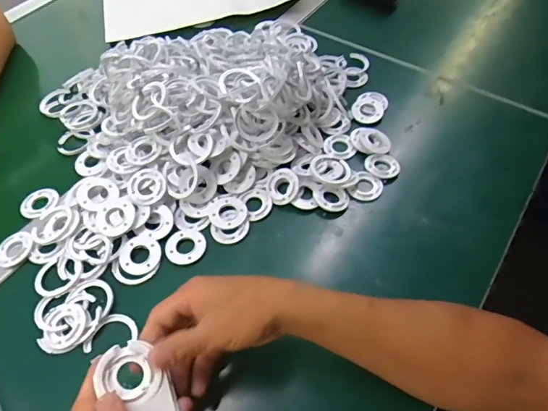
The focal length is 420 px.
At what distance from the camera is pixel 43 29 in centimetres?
98.3

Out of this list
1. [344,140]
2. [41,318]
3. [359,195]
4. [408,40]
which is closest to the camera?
[41,318]

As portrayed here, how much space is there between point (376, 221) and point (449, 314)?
16.5 cm

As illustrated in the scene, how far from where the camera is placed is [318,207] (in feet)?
1.654

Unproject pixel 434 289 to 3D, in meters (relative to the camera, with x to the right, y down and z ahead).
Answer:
(0.176, 0.092, 0.452)

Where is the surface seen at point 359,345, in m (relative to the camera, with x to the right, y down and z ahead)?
(0.072, 0.118, 0.350)

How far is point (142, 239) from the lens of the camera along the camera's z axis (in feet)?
1.609

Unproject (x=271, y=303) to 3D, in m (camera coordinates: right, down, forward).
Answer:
(-0.002, 0.079, 0.342)

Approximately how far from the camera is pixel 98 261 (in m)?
0.477

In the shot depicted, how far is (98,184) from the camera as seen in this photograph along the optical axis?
1.671ft

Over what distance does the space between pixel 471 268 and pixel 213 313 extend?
0.970 ft

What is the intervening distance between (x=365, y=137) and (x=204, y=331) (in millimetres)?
335

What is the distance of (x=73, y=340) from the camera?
430 millimetres

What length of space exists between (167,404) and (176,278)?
0.148m

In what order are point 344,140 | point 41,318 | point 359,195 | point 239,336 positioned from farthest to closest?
1. point 344,140
2. point 359,195
3. point 41,318
4. point 239,336

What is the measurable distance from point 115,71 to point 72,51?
51.1 cm

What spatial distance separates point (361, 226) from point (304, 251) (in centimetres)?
7.5

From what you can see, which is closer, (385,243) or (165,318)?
(165,318)

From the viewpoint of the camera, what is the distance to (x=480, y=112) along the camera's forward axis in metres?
0.616

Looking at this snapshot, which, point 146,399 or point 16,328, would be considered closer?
point 146,399

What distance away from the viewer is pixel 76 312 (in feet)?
1.459

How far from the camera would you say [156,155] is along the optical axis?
0.514 meters

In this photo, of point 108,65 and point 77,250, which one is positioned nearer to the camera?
point 77,250
